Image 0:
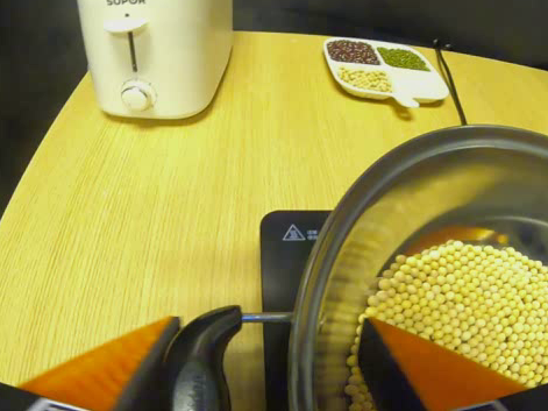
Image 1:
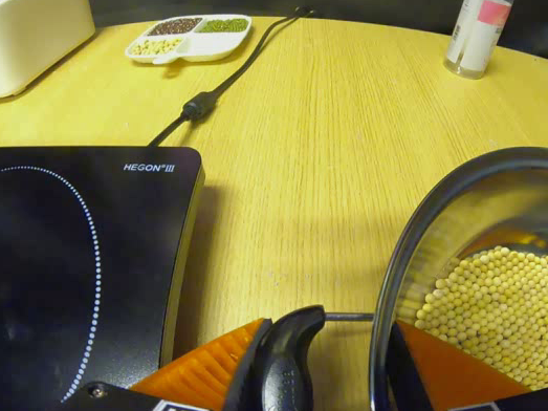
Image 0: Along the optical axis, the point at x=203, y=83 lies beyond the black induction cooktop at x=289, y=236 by 11.7 cm.
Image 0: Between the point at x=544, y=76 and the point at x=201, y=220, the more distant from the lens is the point at x=544, y=76.
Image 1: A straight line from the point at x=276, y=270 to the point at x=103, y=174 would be 12.6 cm long.
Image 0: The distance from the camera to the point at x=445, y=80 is 47.5 cm.
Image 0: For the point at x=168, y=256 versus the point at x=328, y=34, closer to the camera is the point at x=168, y=256.
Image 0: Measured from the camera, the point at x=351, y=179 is 34.0 cm away.
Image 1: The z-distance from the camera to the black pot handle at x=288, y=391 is 9.5 cm.
